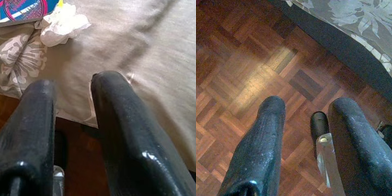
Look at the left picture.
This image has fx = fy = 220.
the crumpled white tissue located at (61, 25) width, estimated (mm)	29
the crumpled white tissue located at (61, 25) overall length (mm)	44
